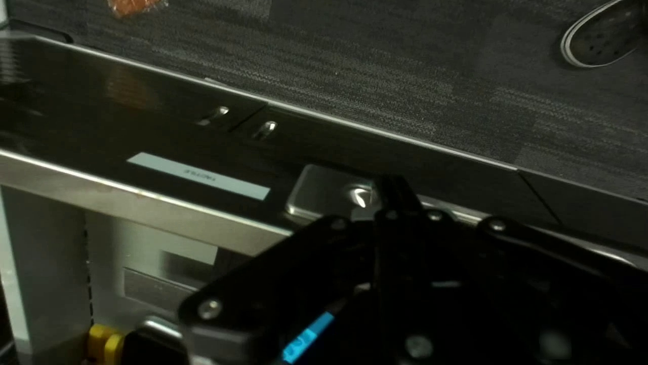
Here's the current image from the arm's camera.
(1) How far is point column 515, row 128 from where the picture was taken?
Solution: Point column 515, row 128 sits about 79.8 centimetres away.
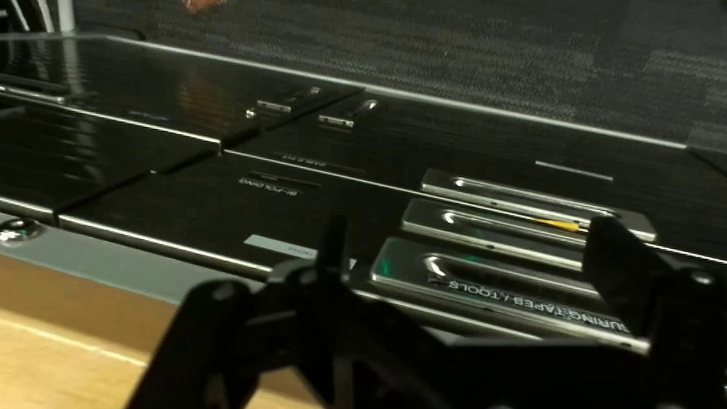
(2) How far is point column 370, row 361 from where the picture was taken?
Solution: Point column 370, row 361 sits about 8.4 centimetres away.
